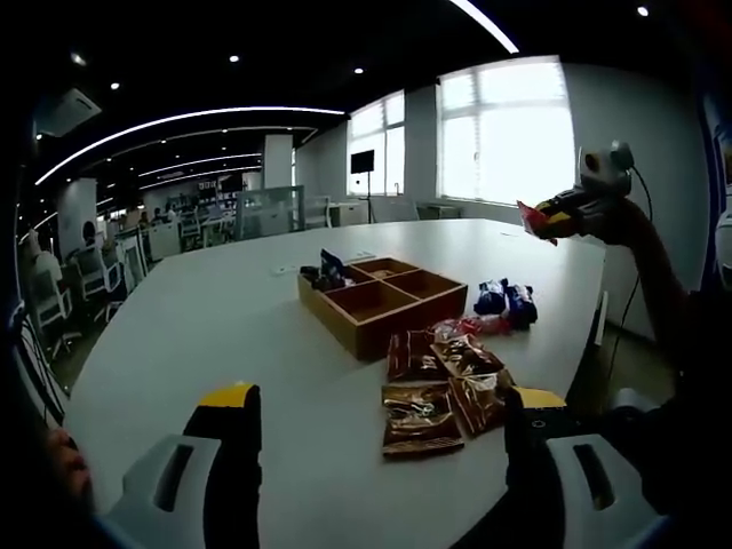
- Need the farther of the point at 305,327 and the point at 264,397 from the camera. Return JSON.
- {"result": "point at 305,327"}
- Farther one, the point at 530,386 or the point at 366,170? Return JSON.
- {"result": "point at 366,170"}
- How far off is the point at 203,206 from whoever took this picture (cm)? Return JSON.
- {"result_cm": 449}
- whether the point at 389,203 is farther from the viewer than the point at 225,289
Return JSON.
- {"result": true}
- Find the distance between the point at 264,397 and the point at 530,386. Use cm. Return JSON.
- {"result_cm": 28}
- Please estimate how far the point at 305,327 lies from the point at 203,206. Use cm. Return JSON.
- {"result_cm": 619}
